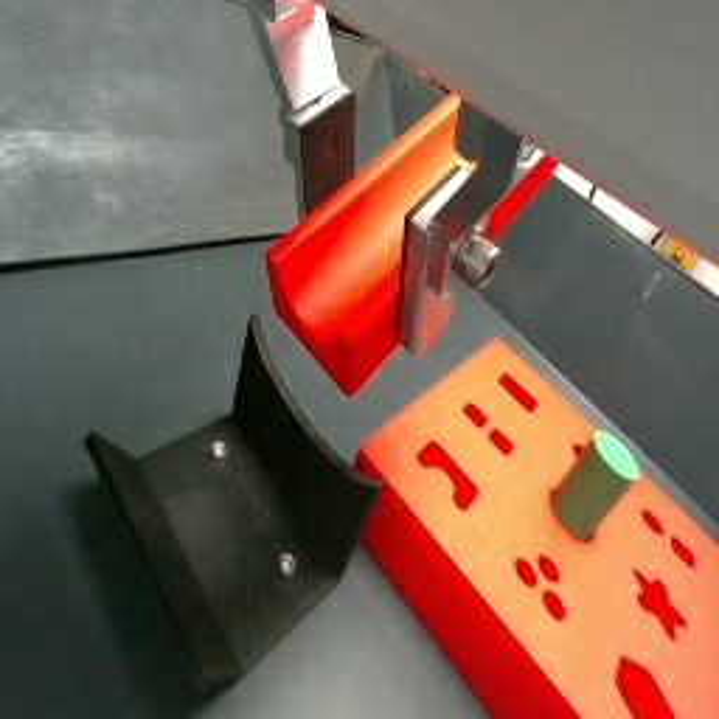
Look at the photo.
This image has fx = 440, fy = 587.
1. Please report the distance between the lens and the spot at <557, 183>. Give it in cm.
Its depth is about 56.1 cm.
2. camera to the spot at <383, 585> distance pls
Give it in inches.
About 11.3 in from the camera.
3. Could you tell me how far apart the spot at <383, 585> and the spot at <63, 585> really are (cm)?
Around 18.3 cm, point to point.
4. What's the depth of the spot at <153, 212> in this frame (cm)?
The camera is 40.8 cm from the spot at <153, 212>.
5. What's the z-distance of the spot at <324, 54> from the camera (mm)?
About 133 mm.
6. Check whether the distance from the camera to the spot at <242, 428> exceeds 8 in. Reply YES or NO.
YES
